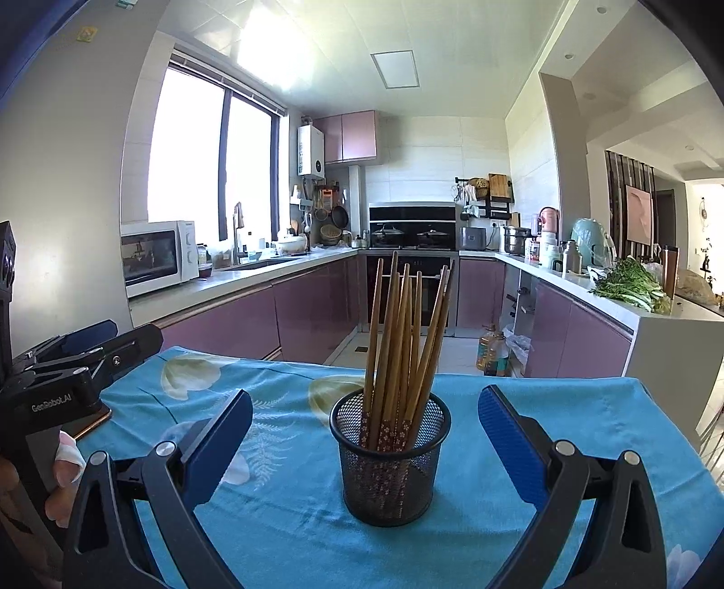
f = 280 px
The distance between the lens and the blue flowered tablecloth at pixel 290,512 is 192 millimeters.
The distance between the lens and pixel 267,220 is 2280 millimeters.
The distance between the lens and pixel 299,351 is 1501 millimeters.
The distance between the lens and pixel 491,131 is 2278 millimeters.
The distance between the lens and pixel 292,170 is 2259 millimeters.
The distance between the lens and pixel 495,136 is 2287 millimeters.
